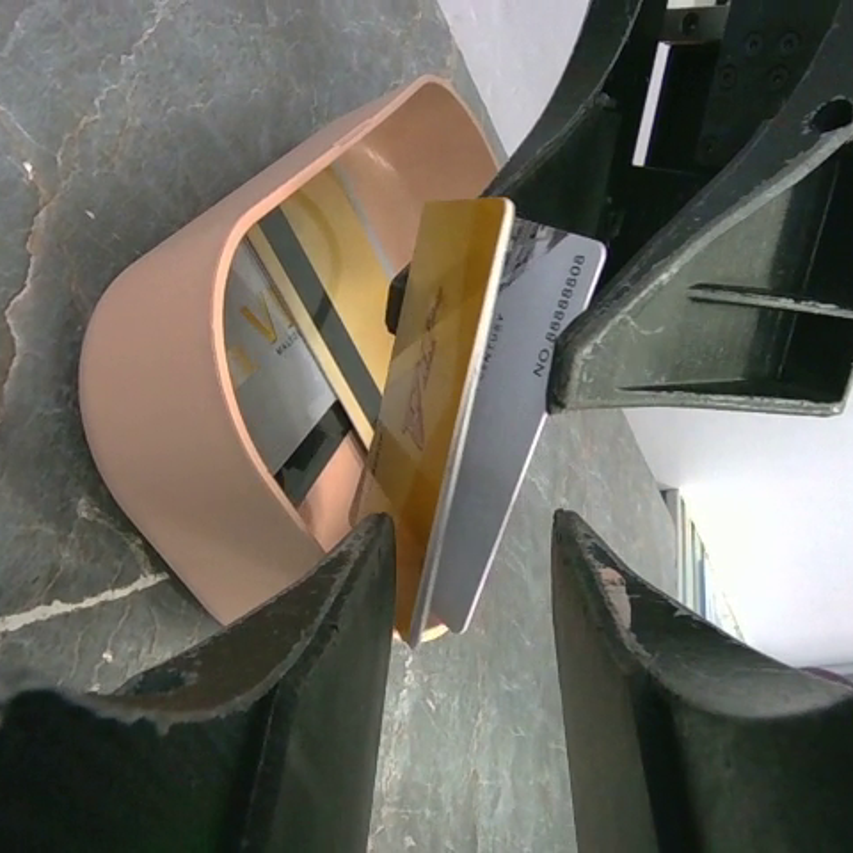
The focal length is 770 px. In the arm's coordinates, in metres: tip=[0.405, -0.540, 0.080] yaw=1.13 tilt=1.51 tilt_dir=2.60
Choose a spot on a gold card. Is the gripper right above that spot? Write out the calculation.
Gold card: at (464, 226)
Spot straight below the gripper: (455, 528)
Gap right in the picture ≈ -0.024 m
Gap up in the picture ≈ 0.053 m
Picture right, in the arm's axes = (cos(yaw), sin(yaw)) = (cos(1.13), sin(1.13)) = (0.427, 0.904)
Picture up, in the arm's axes = (-sin(yaw), cos(yaw)) = (-0.904, 0.427)
Move = gap right × picture right + gap up × picture up = -0.024 × (0.427, 0.904) + 0.053 × (-0.904, 0.427) = (-0.058, 0.001) m
Goal = tip + move = (0.405, -0.540) + (-0.058, 0.001) = (0.347, -0.539) m
Distance to move = √((-0.058)² + 0.001²) = 0.058 m
Lined up (within 0.02 m)? 0.058 ≥ 0.02, so no
